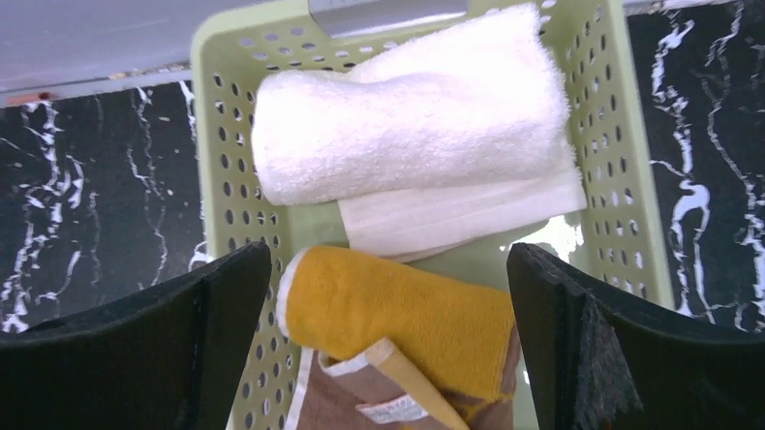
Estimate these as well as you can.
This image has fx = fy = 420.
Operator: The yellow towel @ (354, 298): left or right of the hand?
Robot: Left
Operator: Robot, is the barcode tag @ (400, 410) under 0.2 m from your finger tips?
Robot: Yes
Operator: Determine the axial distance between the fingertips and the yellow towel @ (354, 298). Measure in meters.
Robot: 0.022 m
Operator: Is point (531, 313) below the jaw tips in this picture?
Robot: Yes
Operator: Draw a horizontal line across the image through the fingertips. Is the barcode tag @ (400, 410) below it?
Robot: Yes
